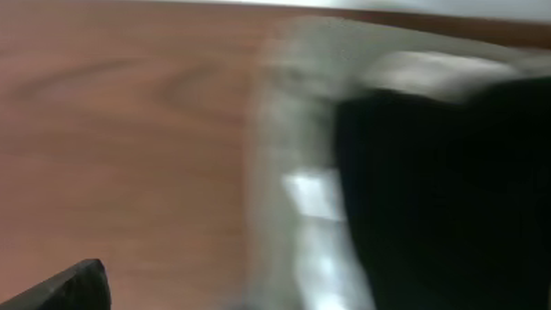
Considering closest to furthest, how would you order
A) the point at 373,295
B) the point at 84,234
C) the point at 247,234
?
the point at 373,295
the point at 247,234
the point at 84,234

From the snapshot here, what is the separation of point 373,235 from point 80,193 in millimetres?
261

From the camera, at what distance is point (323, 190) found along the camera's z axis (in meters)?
0.24

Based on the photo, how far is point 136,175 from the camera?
378mm

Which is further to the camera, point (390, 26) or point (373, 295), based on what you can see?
point (390, 26)

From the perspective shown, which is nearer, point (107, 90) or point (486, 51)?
point (486, 51)

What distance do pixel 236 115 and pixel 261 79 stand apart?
0.04m

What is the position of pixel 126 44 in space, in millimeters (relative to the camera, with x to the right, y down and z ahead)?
(-133, -99, 415)

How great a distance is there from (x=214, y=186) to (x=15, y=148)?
0.593ft

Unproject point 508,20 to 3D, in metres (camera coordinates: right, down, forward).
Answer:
(0.197, -0.113, 0.352)

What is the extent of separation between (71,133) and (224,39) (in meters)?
0.15

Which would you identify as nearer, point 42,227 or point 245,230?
point 245,230

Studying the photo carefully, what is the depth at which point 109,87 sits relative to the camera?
406mm

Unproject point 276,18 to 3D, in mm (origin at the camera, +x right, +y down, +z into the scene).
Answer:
(2, -120, 393)

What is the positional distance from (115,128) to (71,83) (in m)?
0.06

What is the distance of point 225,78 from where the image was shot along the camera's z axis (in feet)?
1.27

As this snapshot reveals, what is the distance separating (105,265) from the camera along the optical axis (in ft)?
1.19

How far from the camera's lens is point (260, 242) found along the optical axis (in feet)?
1.13

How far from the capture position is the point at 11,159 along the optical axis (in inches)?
15.91

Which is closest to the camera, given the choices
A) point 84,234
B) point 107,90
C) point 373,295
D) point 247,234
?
point 373,295

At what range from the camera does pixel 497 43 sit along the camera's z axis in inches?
13.72

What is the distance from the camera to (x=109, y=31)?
423 millimetres

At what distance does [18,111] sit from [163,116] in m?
0.13
